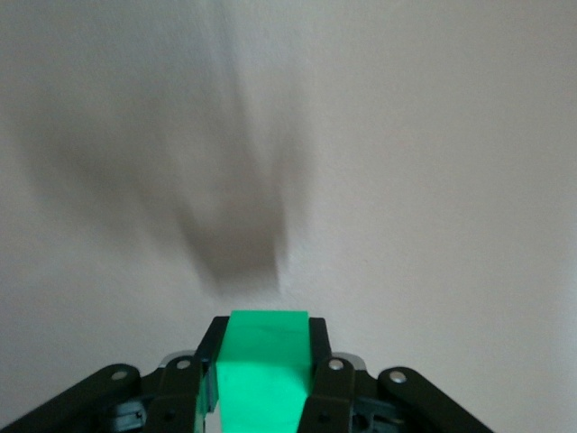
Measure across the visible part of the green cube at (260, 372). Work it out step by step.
Physical span ≈ 3.2 cm
Edge pixels: (217, 372), (310, 372)
Apparent span = 310 - 217 = 93 px
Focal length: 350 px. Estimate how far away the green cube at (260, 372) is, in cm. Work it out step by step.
Depth = focal length * physical span / apparent span = 350 * 3.2 / 93 = 12.0 cm
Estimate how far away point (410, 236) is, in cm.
20.4
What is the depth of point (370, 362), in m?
0.229
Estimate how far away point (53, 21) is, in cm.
14.4
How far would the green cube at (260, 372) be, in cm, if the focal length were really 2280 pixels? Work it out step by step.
Depth = focal length * physical span / apparent span = 2280 * 3.2 / 93 = 78.5 cm
